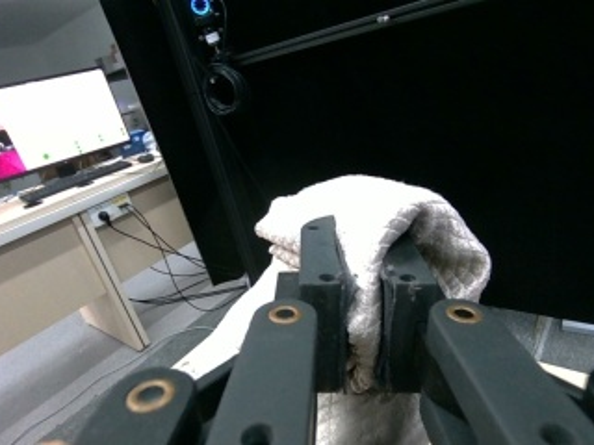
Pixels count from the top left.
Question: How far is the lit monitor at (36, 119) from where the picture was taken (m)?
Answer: 1.77

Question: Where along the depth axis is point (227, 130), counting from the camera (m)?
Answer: 1.53

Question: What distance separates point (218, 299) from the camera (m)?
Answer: 2.05

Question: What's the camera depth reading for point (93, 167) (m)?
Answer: 1.91

